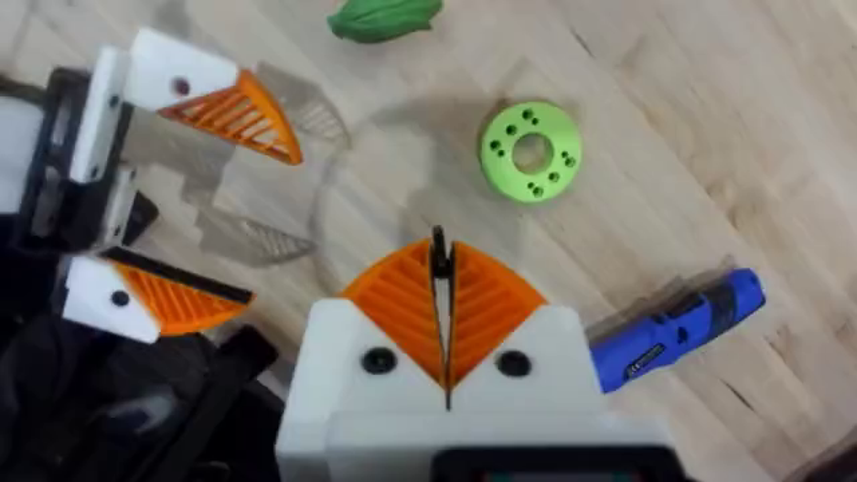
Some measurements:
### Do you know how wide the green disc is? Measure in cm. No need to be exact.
9cm.

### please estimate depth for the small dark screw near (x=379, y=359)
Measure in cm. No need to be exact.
14cm.

